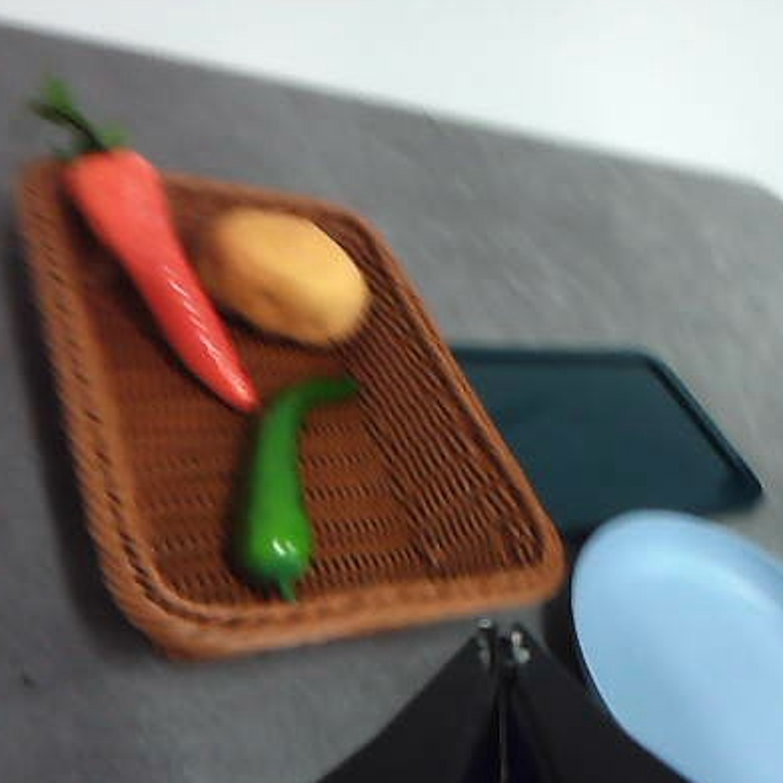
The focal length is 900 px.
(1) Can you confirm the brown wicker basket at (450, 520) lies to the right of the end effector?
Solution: No.
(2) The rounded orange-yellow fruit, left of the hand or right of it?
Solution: Left.
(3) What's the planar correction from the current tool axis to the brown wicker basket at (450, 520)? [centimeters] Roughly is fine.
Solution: 3 cm left, 11 cm down.
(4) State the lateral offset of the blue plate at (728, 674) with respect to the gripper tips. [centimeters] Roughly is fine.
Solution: 12 cm right.
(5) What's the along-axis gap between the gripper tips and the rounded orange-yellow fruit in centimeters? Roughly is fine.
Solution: Approx. 37 cm.
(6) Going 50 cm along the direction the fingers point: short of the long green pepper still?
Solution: No.
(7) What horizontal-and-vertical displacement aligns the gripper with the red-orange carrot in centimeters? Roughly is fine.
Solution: 16 cm left, 2 cm up.
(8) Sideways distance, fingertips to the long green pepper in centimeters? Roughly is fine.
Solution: 10 cm left.
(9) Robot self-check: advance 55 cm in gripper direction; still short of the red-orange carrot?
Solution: No.
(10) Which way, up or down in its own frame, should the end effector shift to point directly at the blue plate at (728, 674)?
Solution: Down.
